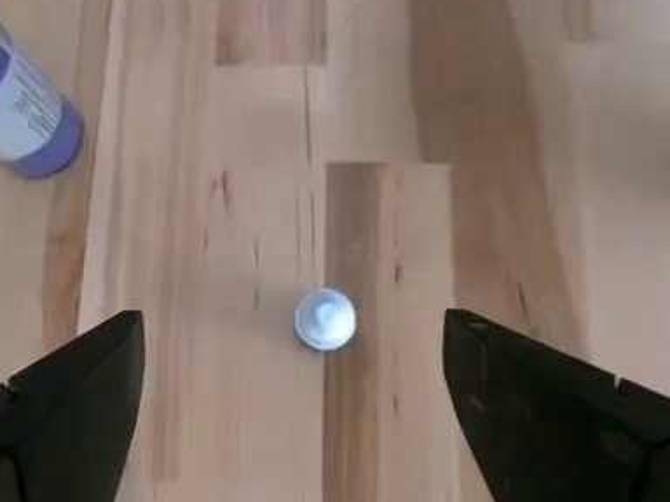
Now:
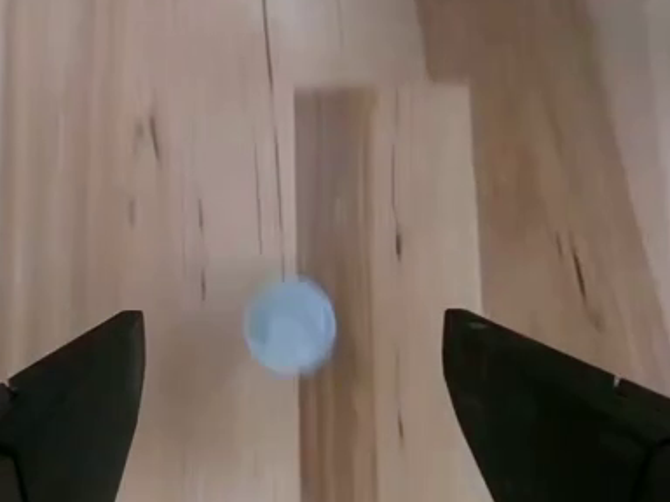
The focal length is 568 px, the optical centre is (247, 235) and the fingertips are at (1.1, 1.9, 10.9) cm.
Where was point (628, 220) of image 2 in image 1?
[557, 264]
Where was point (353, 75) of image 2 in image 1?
[368, 154]
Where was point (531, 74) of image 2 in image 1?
[493, 161]
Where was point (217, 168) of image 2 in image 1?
[269, 214]
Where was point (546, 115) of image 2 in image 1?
[503, 190]
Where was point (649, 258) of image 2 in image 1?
[570, 290]
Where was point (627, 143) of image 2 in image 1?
[558, 212]
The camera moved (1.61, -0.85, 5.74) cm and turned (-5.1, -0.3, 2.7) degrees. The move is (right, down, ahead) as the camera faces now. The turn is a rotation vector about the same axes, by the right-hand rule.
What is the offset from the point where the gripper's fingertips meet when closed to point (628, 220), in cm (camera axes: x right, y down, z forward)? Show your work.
Match in image 1: (557, 264)
Lens distortion: small
Without the rotation = (557, 264) rotated by (5.1, 0.3, -2.7) degrees = (561, 199)
Shift in x = 561 - 628 = -67 px
Pixels from centre = 561 - 247 = 314 px
Depth = (focal length × move right - pixels from centre × move ahead) / shift = (568 × 1.61 - 314 × 5.74) / (-67) = (914.48 - 1802.36) / (-67) = -887.88 / (-67) = 13.3 cm
Right of the camera ≈ 9.1 cm
Down from the camera ≈ -0.4 cm
Offset = (right, down, depth) - fingertips = (9.1, -0.4, 13.3) - (1.1, 1.9, 10.9) = (8.0, -2.3, 2.4) cm
Between the fingers? no
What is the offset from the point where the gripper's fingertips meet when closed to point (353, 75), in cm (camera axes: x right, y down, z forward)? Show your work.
Match in image 1: (368, 154)
Lens distortion: small
Without the rotation = (368, 154) rotated by (5.1, 0.3, -2.7) degrees = (368, 96)
Shift in y = 96 - 75 = 21 px
Pixels from centre = 96 - 235 = -139 px
Depth = (focal length × move down - pixels from centre × move ahead) / shift = (568 × (-0.85) - (-139) × 5.74) / 21 = (-482.8 - (-797.86)) / 21 = 315.06 / 21 = 15.0 cm
Right of the camera = (x - centre x) × depth / focal length = (353 - 247) × 15.0 / 568 = 2.8 cm
Down from the camera = (y - centre y) × depth / focal length = (75 - 235) × 15.0 / 568 = -4.2 cm
Offset = (right, down, depth) - fingertips = (2.8, -4.2, 15.0) - (1.1, 1.9, 10.9) = (1.7, -6.1, 4.1) cm
Between the fingers? no
